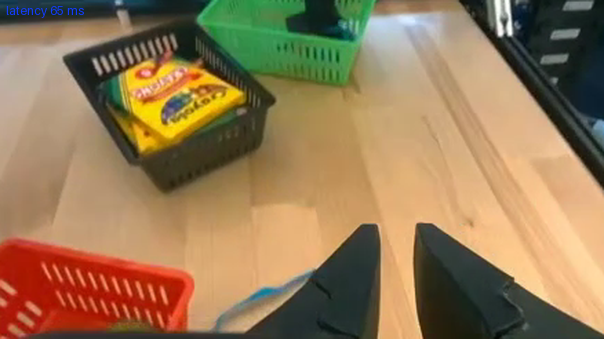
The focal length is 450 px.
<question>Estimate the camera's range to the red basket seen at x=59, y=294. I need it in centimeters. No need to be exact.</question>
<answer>Looks like 28 cm.</answer>
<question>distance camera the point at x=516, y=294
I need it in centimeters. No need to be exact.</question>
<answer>It's roughly 7 cm from the lens.</answer>
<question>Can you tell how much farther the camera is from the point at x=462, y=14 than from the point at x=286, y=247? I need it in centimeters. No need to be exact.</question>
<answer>About 22 cm.</answer>
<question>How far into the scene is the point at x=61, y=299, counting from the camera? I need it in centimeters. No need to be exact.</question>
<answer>28 cm or so.</answer>
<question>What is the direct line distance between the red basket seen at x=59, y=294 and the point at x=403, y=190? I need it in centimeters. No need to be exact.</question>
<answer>Estimated: 24 cm.</answer>
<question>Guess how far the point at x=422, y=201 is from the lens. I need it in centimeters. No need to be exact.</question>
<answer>The point at x=422, y=201 sits about 34 cm away.</answer>
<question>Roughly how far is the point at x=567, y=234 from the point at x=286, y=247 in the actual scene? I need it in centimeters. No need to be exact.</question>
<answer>Straight line: 21 cm.</answer>
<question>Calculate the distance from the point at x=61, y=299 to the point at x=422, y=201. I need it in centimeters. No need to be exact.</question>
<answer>Approximately 25 cm.</answer>
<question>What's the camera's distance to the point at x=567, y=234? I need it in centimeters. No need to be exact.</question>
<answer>I'd say 31 cm.</answer>
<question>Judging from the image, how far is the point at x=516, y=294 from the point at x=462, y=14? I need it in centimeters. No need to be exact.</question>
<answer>Best guess: 54 cm.</answer>
